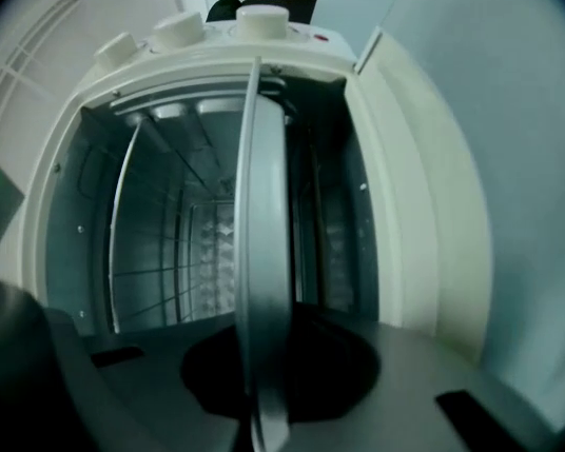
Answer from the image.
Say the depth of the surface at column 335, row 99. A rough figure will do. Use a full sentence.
The surface at column 335, row 99 sits 98 mm from the camera.
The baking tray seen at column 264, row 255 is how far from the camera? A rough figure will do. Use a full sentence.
The picture puts the baking tray seen at column 264, row 255 at a depth of 77 mm.
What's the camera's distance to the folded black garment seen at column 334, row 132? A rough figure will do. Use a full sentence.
I can't spot any folded black garment.
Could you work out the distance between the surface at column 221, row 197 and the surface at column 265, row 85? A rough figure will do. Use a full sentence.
Measured point to point, the surface at column 221, row 197 and the surface at column 265, row 85 are 222 mm apart.
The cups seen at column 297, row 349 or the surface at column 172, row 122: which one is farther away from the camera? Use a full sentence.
The camera can't see the cups from here.
